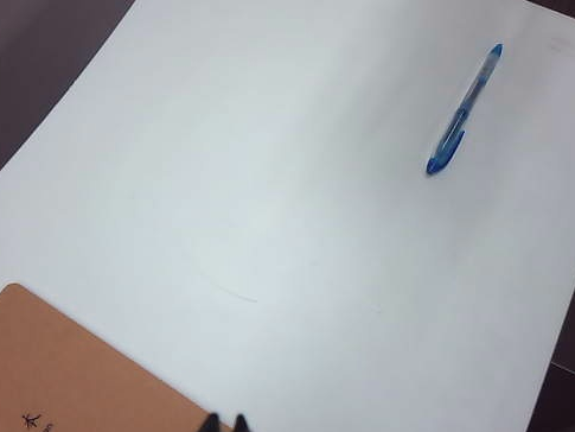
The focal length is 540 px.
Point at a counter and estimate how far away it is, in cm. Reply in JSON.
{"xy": [279, 232], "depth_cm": 41.7}
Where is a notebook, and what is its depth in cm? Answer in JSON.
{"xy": [66, 402], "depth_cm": 36.4}
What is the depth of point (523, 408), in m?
0.361
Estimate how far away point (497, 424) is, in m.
0.358
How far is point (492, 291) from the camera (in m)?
0.394
